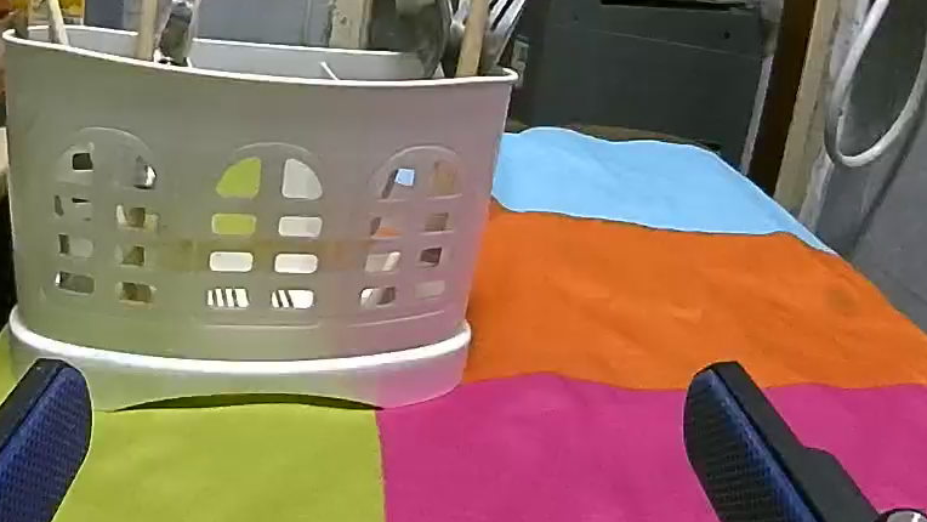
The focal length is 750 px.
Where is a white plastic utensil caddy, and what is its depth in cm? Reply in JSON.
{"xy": [257, 217], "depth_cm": 24.0}
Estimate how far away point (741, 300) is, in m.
0.40
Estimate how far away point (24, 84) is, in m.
0.22
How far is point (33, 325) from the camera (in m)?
0.25
